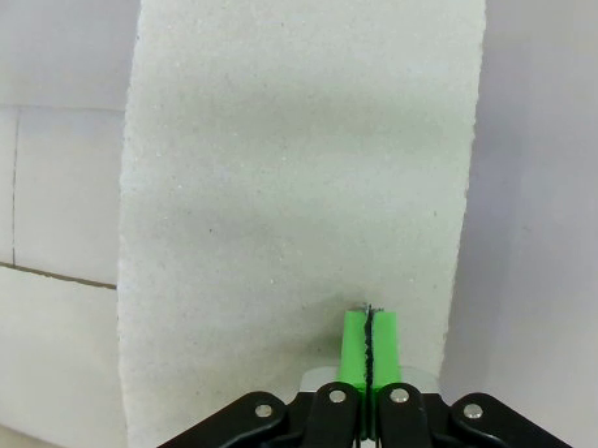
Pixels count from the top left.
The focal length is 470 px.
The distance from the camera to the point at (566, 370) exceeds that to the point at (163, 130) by 104 mm.
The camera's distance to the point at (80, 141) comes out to 237 mm.
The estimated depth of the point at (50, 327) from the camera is 254 mm.
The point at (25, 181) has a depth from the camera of 243 mm.
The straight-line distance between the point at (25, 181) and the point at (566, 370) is 329 mm.
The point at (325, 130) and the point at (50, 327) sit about 221 mm from each other.
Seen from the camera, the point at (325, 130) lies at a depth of 128 mm.
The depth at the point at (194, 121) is 127 mm.
